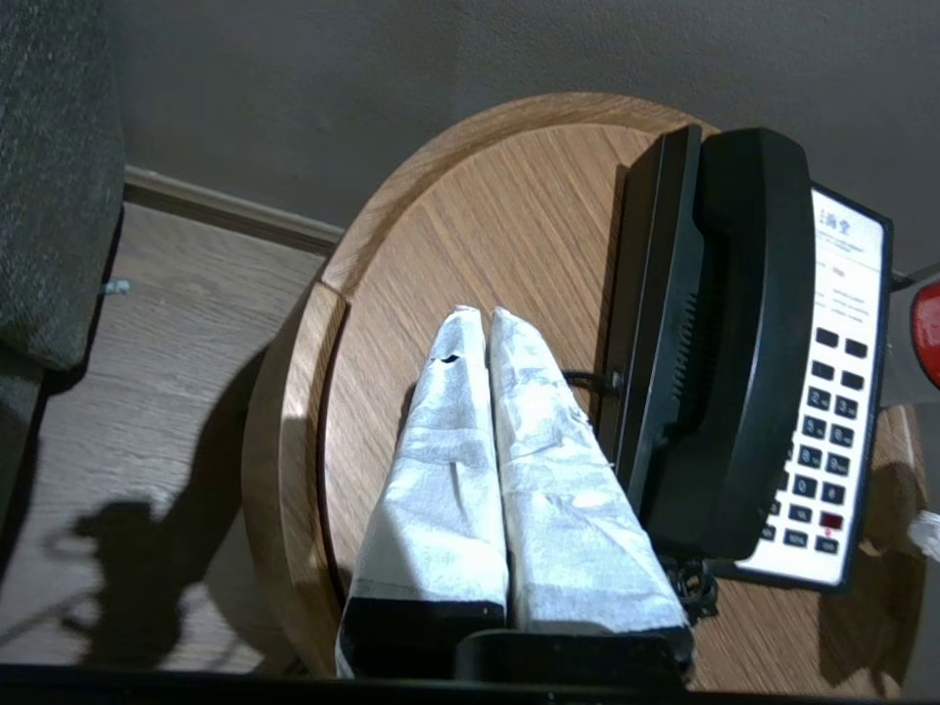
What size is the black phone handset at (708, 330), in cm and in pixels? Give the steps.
True span ≈ 19.3 cm
Edges: (684, 557), (730, 132)
Apparent span = √((730 - 684)² + (557 - 132)²) = 427 px
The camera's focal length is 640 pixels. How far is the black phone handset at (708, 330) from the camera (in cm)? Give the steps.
Depth = focal length · true span / apparent span = 640 · 19.3 / 427 = 28.9 cm
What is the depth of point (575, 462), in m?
0.09
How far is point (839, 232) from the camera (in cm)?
33.8
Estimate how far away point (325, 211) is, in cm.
84.6
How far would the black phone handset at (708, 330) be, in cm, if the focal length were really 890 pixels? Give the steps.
Depth = focal length · true span / apparent span = 890 · 19.3 / 427 = 40.2 cm
